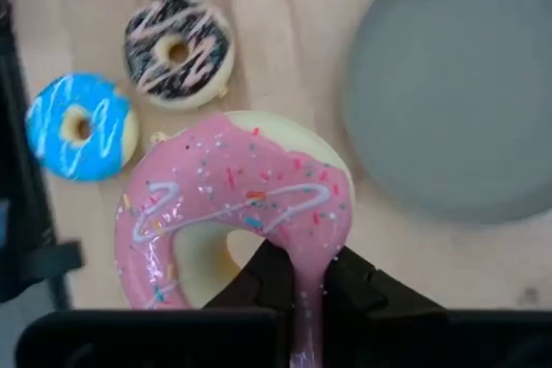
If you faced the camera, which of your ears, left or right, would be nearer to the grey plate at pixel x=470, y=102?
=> left
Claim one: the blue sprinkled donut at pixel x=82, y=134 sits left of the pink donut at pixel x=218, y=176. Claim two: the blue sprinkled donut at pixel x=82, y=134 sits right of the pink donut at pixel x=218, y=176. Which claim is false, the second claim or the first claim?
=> the second claim
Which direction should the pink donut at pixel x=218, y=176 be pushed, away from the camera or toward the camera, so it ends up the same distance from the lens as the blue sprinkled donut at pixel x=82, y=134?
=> away from the camera
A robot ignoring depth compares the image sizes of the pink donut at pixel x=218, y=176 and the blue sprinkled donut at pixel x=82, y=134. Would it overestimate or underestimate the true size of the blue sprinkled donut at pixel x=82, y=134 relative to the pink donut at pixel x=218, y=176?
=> underestimate
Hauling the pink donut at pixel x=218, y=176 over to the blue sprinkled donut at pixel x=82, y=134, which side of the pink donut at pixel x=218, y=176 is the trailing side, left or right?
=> right
